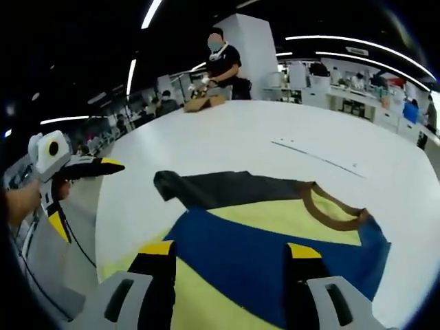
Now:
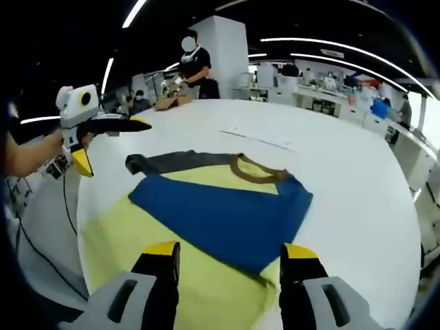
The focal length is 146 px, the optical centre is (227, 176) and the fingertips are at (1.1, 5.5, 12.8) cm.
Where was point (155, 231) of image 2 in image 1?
[207, 295]
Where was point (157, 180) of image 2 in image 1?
[203, 219]
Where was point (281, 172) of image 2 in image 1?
[362, 212]
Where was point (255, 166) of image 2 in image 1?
[334, 204]
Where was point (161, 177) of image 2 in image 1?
[209, 214]
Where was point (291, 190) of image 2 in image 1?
[373, 240]
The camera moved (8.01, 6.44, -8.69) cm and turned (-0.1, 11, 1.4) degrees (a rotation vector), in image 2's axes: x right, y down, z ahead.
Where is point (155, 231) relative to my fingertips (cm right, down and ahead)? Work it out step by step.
Match in image 1: (207, 295)
Lens distortion: too large to triangulate
Estimated depth ≈ 21.0 cm
Right of the camera ≈ -12.1 cm
Down from the camera ≈ 9.1 cm
Offset = (right, down, depth) - fingertips = (-12.1, 9.1, 21.0) - (1.1, 5.5, 12.8) = (-13.2, 3.6, 8.2) cm
Between the fingers? no
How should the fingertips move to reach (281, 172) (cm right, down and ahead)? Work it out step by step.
Match in image 1: (362, 212)
Lens distortion: too large to triangulate
Estimated depth ≈ 29.1 cm
Right of the camera ≈ 11.2 cm
Down from the camera ≈ -0.9 cm
Offset = (right, down, depth) - fingertips = (11.2, -0.9, 29.1) - (1.1, 5.5, 12.8) = (10.1, -6.4, 16.3) cm
Between the fingers? no
